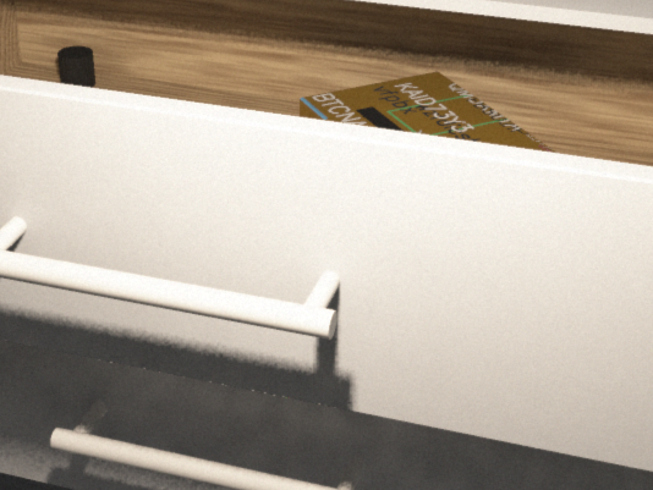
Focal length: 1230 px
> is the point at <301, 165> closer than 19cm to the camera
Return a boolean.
False
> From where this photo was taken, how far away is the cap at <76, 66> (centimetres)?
78.3
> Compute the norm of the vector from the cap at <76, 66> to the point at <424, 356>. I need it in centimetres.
38.7
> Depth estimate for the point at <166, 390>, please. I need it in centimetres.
61.1
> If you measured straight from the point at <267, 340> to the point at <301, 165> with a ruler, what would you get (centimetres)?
8.4
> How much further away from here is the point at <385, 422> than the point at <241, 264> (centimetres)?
8.6
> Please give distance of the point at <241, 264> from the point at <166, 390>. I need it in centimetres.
14.2
